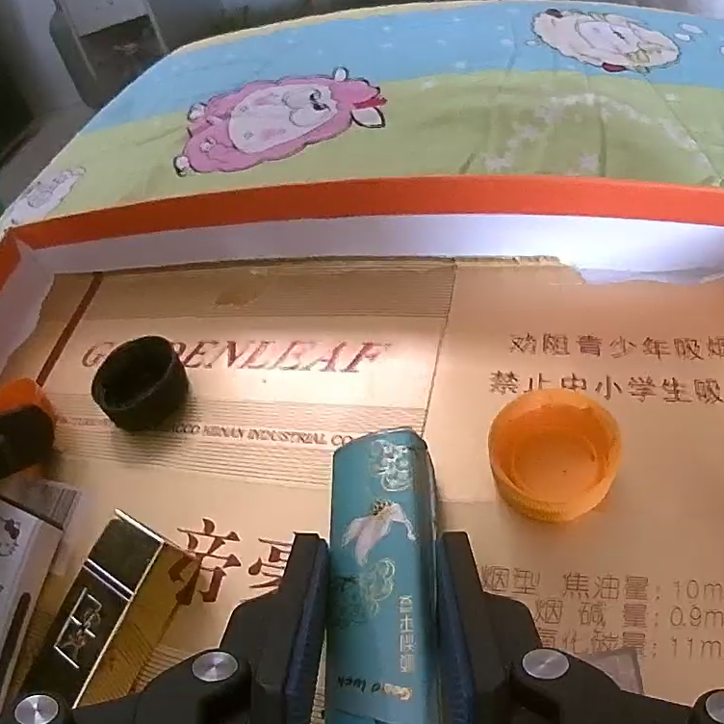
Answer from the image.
> How far should the jaws open to grab the orange cap located at 554,445?
about 3.0 centimeters
> Given the orange cap located at 554,445 and the teal lighter located at 383,671, return the one closer to the camera.
the teal lighter
